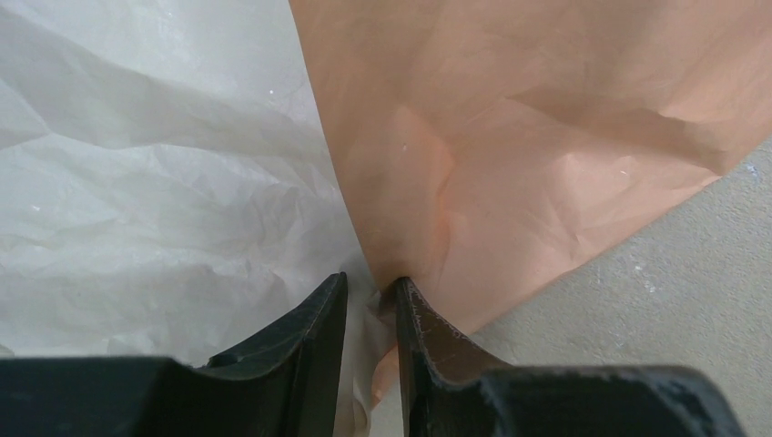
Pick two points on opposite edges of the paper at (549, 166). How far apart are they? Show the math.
True span ≈ 13.2 cm
Edges: (334, 166), (732, 166)
Span in the image = 732 − 334 = 398 px
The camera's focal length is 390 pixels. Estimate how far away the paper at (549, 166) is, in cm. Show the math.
Distance = focal length × true span / span in the image = 390 × 13.2 / 398 = 12.9 cm
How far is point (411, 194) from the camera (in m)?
0.143
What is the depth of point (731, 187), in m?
0.125
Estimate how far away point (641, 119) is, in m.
0.125
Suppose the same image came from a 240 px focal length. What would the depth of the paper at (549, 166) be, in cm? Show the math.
Distance = focal length × true span / span in the image = 240 × 13.2 / 398 = 8.0 cm
